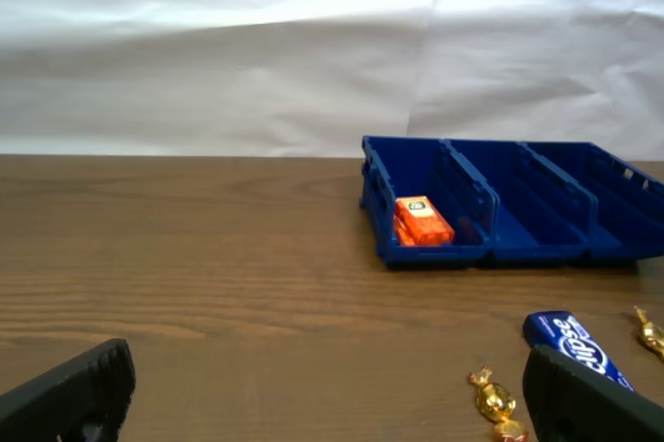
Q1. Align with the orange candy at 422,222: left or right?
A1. right

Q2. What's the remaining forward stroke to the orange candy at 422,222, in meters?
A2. 0.283 m

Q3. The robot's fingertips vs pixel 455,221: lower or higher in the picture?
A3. lower

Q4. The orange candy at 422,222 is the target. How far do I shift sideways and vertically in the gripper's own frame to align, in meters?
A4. right by 0.080 m and down by 0.105 m

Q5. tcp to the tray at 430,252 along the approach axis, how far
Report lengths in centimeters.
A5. 26.2 cm

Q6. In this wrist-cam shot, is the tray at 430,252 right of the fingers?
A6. yes

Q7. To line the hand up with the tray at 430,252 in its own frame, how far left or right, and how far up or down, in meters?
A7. right by 0.087 m and down by 0.125 m

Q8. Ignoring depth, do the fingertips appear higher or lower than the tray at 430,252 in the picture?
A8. lower

